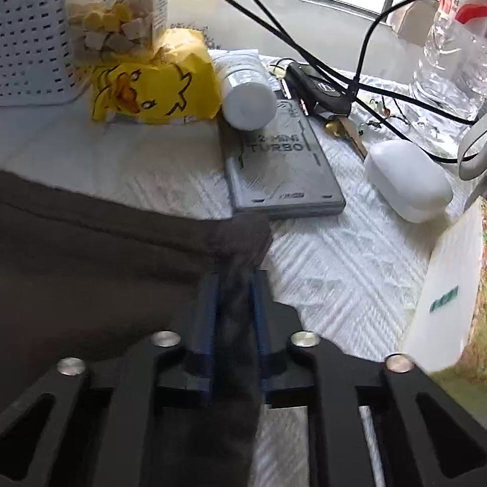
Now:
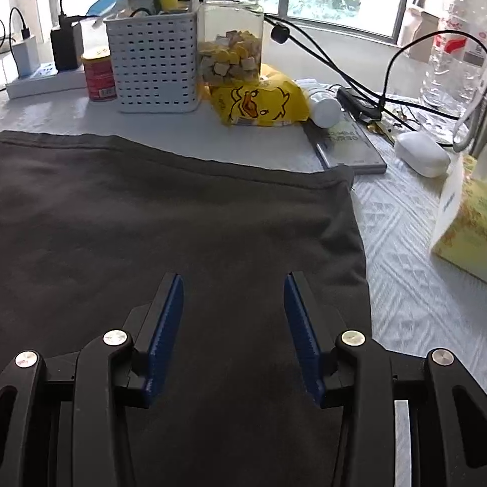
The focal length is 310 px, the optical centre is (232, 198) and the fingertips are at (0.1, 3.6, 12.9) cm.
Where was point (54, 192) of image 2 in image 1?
out of view
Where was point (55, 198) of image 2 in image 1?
out of view
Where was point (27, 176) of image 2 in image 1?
out of view
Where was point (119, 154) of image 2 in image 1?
out of view
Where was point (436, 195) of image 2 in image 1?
[422, 258]
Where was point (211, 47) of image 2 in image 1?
[88, 10]
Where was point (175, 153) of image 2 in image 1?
[18, 174]
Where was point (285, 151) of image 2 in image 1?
[176, 170]
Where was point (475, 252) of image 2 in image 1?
[468, 403]
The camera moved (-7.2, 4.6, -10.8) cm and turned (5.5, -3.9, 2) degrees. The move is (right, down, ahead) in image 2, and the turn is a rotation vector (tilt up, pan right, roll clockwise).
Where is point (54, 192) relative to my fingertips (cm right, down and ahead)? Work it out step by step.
Match in image 1: out of view, so can't triangulate
Depth ≈ 22.2 cm
Right of the camera ≈ -14.4 cm
Down from the camera ≈ -0.4 cm
From the fingertips = (right, down, depth) - fingertips = (-14.4, -0.4, 22.2) - (0.1, 3.6, 12.9) = (-14.5, -4.0, 9.3) cm
Between the fingers? no
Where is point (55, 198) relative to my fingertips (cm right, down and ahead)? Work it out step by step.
Match in image 1: out of view, so can't triangulate
Depth ≈ 21.9 cm
Right of the camera ≈ -14.2 cm
Down from the camera ≈ 0.1 cm
From the fingertips = (right, down, depth) - fingertips = (-14.2, 0.1, 21.9) - (0.1, 3.6, 12.9) = (-14.3, -3.5, 9.0) cm
Between the fingers? no
